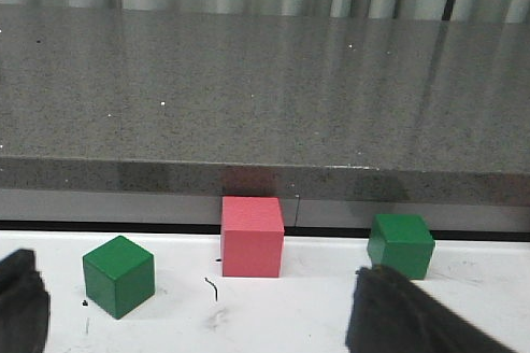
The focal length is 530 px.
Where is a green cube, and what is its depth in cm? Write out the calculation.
Pixel: (118, 267)
Opposite edges: (88, 296), (150, 254)
Size in pixels = √((150 − 88)² + (296 − 254)²) = 75 px
Physical size ≈ 7.3 cm
Depth = focal length × physical size / size in pixels = 530 × 7.3 / 75 = 51.6 cm
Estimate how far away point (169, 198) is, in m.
0.58
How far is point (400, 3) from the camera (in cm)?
111.7
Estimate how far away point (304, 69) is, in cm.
80.5
